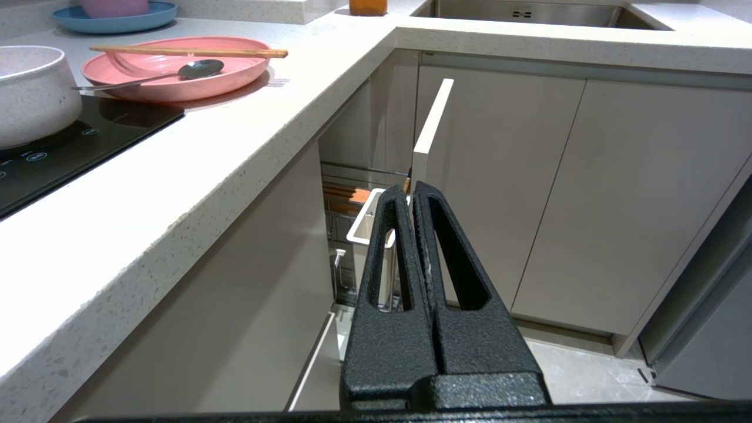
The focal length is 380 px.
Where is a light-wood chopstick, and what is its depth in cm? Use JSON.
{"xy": [110, 49], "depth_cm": 43.4}
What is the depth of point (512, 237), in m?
0.91
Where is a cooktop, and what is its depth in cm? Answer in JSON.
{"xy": [116, 122], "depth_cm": 33.7}
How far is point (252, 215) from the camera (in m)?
0.37
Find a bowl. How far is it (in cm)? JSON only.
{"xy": [40, 104], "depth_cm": 28.5}
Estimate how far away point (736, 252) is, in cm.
72.7
